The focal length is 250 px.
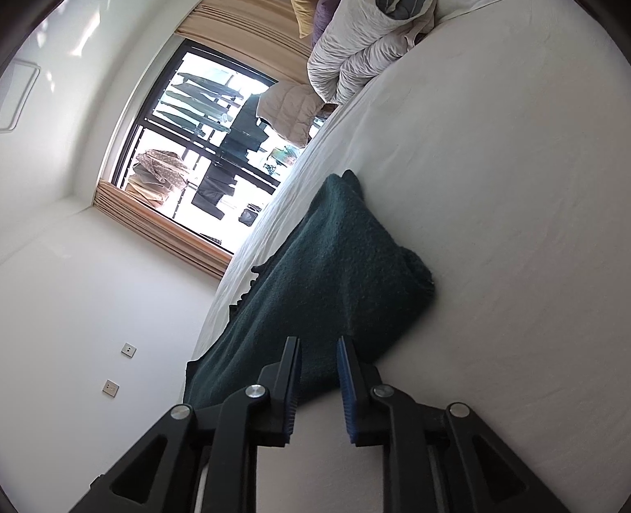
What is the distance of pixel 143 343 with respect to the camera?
54.16 inches

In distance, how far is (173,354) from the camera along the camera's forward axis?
1.484 meters

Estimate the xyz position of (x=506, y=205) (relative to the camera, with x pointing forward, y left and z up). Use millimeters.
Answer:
(86, -83, 25)

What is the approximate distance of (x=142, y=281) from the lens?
1795mm

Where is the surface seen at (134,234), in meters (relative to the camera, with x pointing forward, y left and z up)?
(2.148, 1.891, 0.276)

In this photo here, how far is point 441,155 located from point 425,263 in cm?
8.7

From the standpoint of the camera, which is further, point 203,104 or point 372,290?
point 203,104

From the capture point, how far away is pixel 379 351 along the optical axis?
0.114 m

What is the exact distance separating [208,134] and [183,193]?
95.2cm

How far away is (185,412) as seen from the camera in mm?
61

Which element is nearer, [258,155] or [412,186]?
[412,186]

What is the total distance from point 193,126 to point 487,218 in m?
3.379

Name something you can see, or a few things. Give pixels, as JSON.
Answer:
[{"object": "large window", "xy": [203, 150]}]

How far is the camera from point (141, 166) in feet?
8.268

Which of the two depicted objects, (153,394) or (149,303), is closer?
(153,394)

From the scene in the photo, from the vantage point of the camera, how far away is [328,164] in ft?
1.573

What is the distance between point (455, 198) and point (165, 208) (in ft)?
11.573

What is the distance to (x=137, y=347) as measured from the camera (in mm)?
1324
